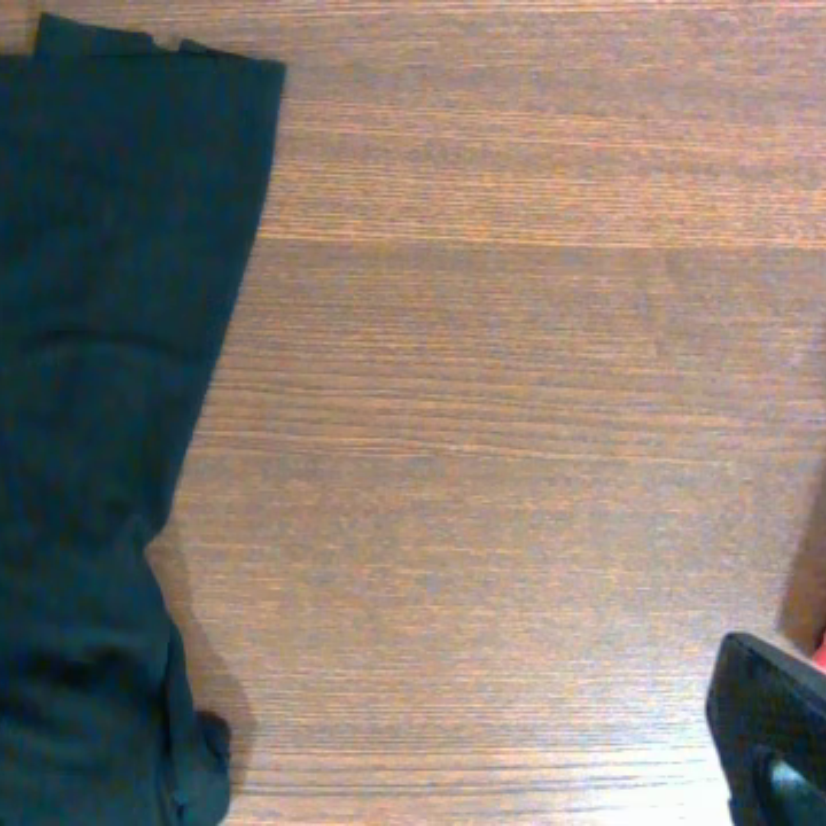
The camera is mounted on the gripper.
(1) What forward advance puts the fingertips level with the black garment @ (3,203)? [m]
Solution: 0.30 m.
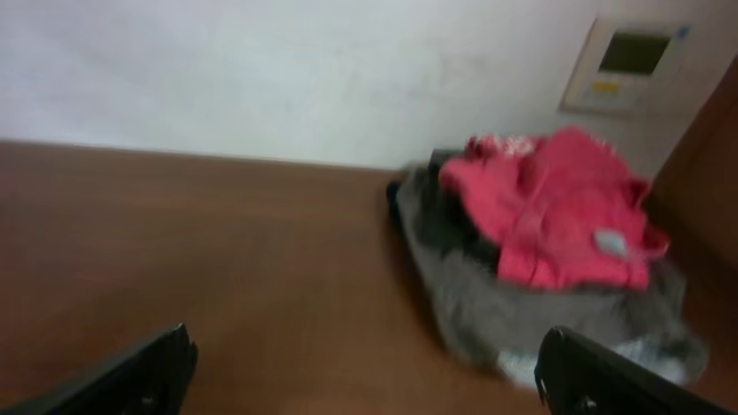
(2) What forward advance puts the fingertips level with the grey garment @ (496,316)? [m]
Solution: 0.18 m.
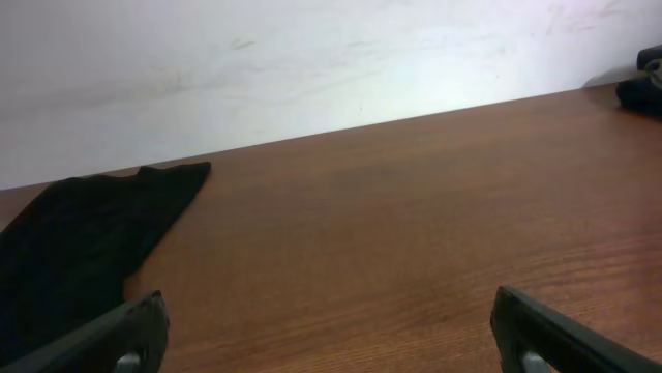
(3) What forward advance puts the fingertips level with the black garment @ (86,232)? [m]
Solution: 0.28 m.
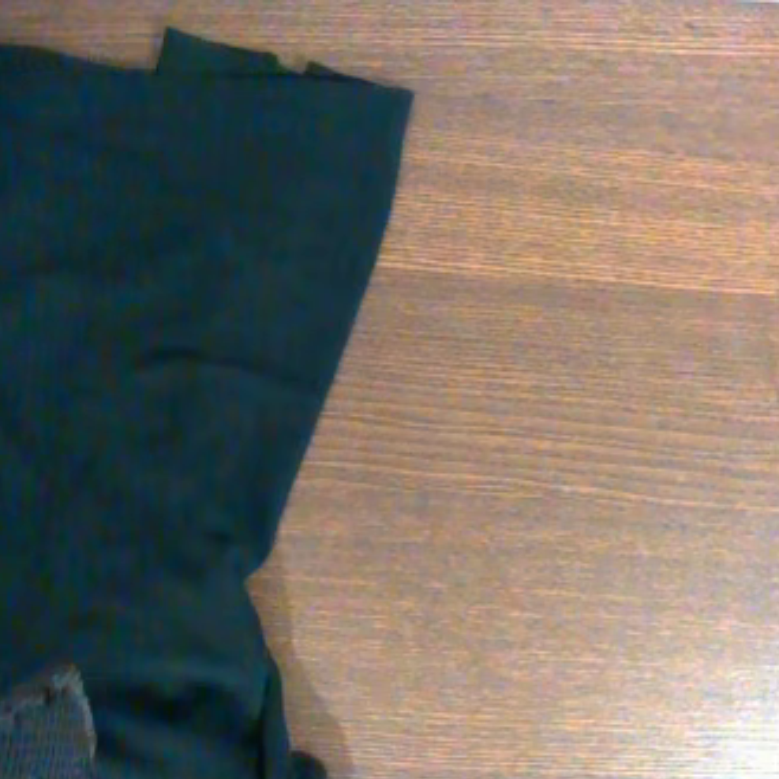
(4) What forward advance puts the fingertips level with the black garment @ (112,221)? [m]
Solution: 0.30 m.
